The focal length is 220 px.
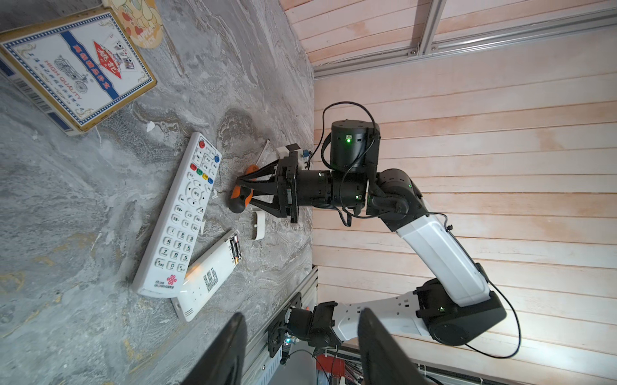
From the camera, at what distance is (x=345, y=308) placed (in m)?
0.518

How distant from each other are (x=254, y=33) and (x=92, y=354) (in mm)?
499

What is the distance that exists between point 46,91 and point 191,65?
16.6 cm

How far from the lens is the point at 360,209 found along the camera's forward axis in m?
0.342

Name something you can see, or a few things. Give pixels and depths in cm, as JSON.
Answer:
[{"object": "batteries", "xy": [235, 248], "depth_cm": 35.5}]

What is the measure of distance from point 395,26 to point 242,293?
0.810m

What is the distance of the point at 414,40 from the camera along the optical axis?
71.2 centimetres

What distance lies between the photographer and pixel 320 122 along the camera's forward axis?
87.7cm

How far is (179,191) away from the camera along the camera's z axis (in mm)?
244

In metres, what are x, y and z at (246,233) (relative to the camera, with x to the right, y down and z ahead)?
(-0.104, 0.061, 0.407)

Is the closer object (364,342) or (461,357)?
(364,342)

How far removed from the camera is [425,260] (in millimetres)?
341

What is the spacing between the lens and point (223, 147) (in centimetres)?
34.1

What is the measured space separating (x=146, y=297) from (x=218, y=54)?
12.71 inches

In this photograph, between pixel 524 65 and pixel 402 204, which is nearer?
pixel 402 204

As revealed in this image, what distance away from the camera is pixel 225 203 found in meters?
0.348

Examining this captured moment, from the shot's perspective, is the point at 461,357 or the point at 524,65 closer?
the point at 524,65

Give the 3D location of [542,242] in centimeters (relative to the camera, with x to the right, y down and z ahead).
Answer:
(73.5, 12.5, 65.9)
